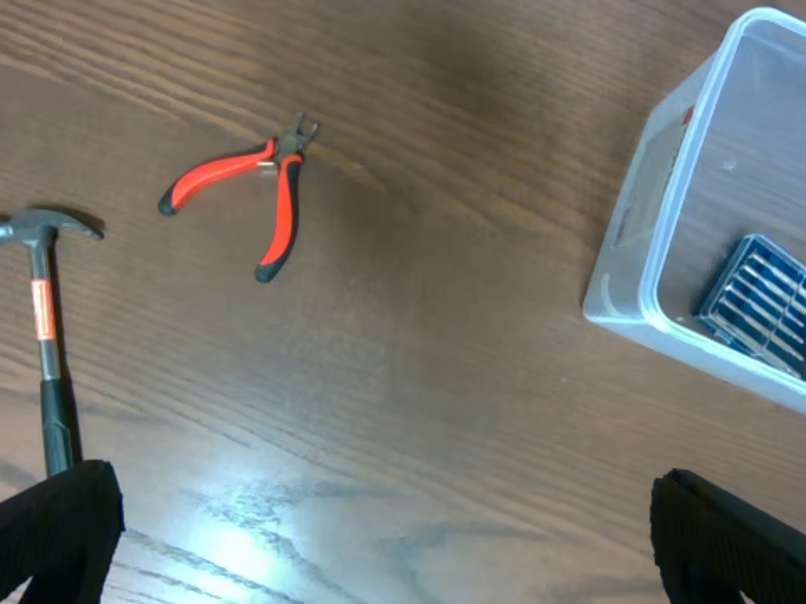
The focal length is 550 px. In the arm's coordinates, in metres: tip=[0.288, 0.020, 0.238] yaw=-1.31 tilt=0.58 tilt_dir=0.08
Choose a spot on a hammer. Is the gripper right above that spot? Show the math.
Hammer: at (32, 227)
Spot straight below the gripper: (338, 402)
Error right in the picture: about -0.185 m
Error up in the picture: about 0.103 m
Picture right, in the arm's axes = (cos(yaw), sin(yaw)) = (cos(-1.31), sin(-1.31)) = (0.258, -0.966)
Picture up, in the arm's axes = (-sin(yaw), cos(yaw)) = (0.966, 0.258)
Move = error right * picture right + error up * picture up = -0.185 * (0.258, -0.966) + 0.103 * (0.966, 0.258) = (0.052, 0.205) m
New position = tip + move = (0.288, 0.020) + (0.052, 0.205) = (0.340, 0.225) m
Distance to move = sqrt(0.052^2 + 0.205^2) = 0.211 m
Lined up (within 0.02 m)? 0.211 >= 0.02, so no
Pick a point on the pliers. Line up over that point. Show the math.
Pliers: at (277, 153)
Spot straight below the gripper: (338, 402)
Error right in the picture: about -0.042 m
Error up in the picture: about 0.158 m
Picture right, in the arm's axes = (cos(yaw), sin(yaw)) = (cos(-1.31), sin(-1.31)) = (0.258, -0.966)
Picture up, in the arm's axes = (-sin(yaw), cos(yaw)) = (0.966, 0.258)
Move = error right * picture right + error up * picture up = -0.042 * (0.258, -0.966) + 0.158 * (0.966, 0.258) = (0.142, 0.081) m
New position = tip + move = (0.288, 0.020) + (0.142, 0.081) = (0.430, 0.101) m
Distance to move = sqrt(0.142^2 + 0.081^2) = 0.163 m
Lined up before the move (within 0.02 m)? 0.163 >= 0.02, so no
